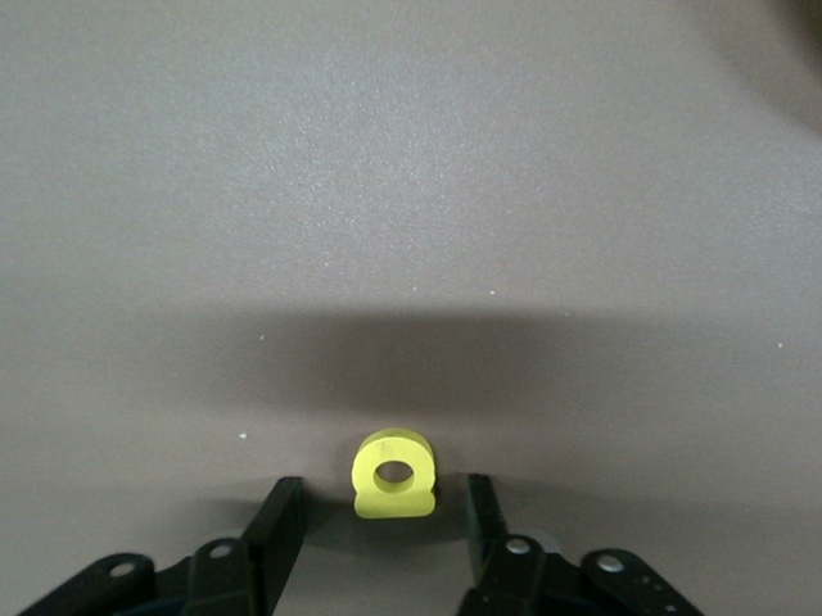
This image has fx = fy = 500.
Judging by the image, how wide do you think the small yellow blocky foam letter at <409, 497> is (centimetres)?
Something like 2.4 cm.
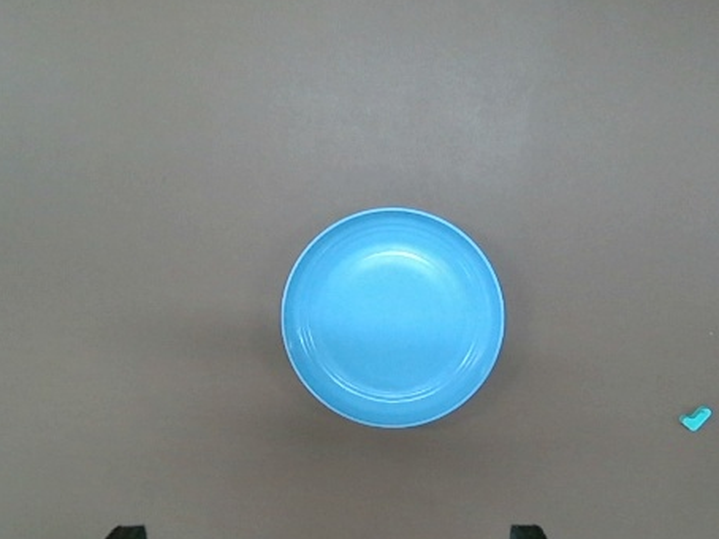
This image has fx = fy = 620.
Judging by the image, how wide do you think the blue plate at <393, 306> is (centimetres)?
Something like 19.8 cm.
